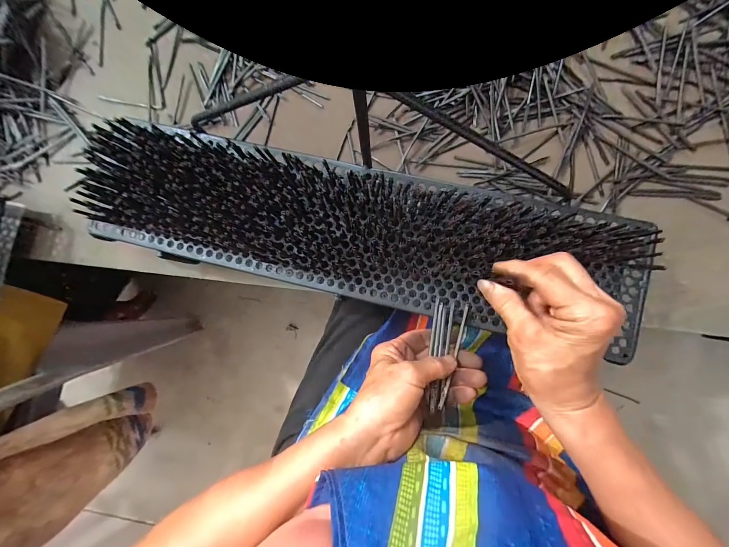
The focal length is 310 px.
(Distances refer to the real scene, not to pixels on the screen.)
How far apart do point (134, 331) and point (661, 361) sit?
1.45 meters

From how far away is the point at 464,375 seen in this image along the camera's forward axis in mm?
291

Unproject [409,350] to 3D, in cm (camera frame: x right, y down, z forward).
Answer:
(4.4, 7.5, 30.3)

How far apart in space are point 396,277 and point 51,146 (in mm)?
556

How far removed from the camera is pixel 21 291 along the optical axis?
47.9cm

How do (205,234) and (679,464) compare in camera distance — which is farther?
(679,464)

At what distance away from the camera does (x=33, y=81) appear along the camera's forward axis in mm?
440

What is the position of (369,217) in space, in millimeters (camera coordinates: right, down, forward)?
(5, -61, 340)

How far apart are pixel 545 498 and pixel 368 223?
27.4cm

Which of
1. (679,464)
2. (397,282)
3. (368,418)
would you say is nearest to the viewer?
(368,418)

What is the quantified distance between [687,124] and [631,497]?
46.0 centimetres

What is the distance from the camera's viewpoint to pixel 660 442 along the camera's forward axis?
86.8 cm

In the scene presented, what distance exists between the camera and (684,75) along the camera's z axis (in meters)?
0.40

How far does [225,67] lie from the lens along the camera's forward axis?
44.3 centimetres

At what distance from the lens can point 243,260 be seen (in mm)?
346

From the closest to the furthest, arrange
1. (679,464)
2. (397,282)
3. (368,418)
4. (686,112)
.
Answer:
1. (368,418)
2. (397,282)
3. (686,112)
4. (679,464)

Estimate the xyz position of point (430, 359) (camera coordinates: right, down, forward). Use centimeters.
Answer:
(6.0, 7.8, 27.8)

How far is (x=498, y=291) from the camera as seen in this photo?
253 mm

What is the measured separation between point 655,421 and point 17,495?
1427 mm

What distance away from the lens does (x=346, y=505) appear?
0.19 meters

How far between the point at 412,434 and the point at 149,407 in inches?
27.81

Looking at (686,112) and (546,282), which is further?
(686,112)

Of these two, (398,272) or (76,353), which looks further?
(76,353)
